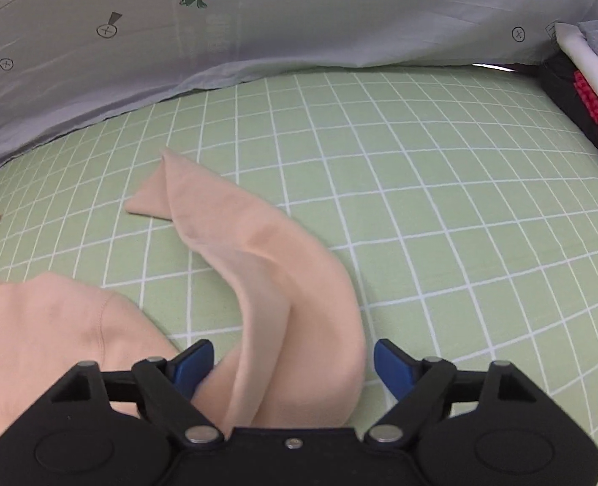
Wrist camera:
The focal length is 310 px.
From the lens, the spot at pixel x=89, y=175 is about 29.2 cm away.
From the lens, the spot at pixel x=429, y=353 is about 16.9 cm away.
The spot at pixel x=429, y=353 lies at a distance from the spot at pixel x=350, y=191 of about 13.5 cm.
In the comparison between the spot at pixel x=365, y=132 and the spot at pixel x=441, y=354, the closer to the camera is the spot at pixel x=441, y=354.
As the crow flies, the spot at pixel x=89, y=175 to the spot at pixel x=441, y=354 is 37.4 cm.
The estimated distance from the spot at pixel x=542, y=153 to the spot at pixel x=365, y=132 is 21.7 cm.
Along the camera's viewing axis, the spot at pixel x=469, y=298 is 18.7 cm out.
